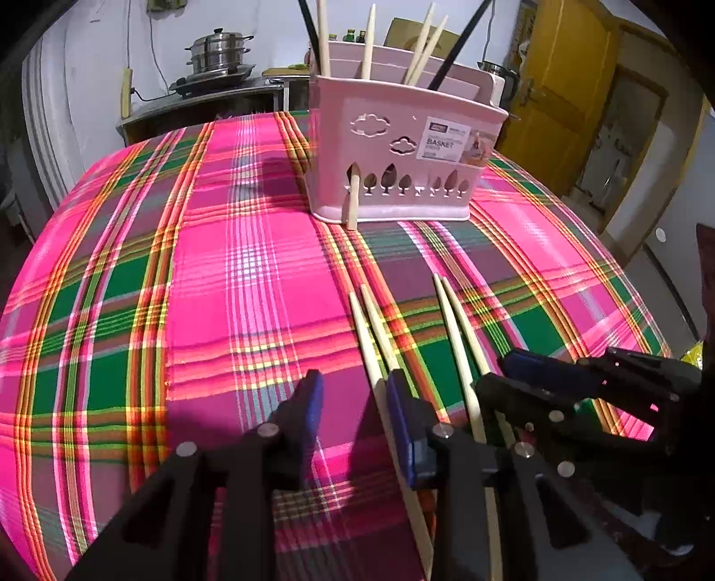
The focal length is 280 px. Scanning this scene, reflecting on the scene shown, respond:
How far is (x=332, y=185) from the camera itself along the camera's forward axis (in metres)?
0.182

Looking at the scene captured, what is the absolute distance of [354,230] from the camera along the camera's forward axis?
19.8 cm

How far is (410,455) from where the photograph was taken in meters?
0.070

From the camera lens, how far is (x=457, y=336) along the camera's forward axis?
147 millimetres

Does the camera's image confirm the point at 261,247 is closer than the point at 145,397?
No

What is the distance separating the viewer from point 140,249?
0.165m

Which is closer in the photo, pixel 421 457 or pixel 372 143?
pixel 421 457

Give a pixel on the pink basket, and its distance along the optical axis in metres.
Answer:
(402,157), 0.171 metres

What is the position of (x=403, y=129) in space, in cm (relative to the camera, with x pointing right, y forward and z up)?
(3.3, 15.2, 11.7)

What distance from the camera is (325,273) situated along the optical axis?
16.8 cm

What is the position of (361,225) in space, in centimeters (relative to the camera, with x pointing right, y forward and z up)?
(0.6, 20.3, 6.2)

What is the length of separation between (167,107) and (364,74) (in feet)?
3.576

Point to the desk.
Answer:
[224, 268]

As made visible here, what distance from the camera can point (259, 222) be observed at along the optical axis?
0.629ft

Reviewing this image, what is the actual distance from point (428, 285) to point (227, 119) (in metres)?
0.471

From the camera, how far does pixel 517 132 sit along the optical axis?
1.069 metres

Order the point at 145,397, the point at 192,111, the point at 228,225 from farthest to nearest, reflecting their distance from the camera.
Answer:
the point at 192,111 → the point at 228,225 → the point at 145,397

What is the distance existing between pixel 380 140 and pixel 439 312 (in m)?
0.118

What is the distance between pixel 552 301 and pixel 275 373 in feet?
0.685
